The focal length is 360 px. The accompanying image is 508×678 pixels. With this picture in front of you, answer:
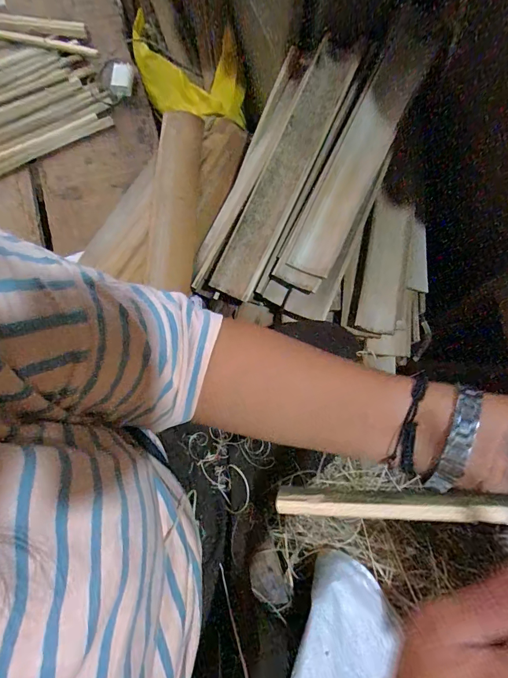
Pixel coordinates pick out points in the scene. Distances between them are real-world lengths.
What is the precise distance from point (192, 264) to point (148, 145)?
345mm

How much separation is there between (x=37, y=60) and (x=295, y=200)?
2.194 feet

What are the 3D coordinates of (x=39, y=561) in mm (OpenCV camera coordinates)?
(-95, 98, 160)

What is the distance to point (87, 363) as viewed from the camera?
20.5 centimetres

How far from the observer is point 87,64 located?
789 mm

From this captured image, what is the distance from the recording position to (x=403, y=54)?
508 millimetres

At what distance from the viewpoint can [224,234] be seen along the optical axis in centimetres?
57.0

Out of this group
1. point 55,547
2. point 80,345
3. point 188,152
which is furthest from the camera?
point 188,152

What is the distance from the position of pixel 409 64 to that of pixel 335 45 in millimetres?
125

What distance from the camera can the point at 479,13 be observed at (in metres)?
0.44

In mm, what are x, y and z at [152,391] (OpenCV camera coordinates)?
(-70, 36, 249)

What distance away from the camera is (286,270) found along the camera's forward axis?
0.54 meters

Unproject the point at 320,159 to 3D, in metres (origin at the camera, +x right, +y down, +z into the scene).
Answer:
(0.102, -0.273, 0.551)

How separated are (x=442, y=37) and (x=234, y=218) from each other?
360 mm

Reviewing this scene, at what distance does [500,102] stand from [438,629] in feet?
2.02

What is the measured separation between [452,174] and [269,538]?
2.068 feet

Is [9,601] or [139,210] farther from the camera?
[139,210]

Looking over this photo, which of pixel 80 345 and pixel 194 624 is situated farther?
pixel 194 624

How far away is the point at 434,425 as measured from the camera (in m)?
0.22

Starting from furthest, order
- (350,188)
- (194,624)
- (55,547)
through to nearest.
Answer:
(350,188) > (194,624) > (55,547)

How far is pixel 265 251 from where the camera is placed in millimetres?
548

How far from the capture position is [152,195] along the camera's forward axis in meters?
0.69

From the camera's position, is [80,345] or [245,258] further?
[245,258]
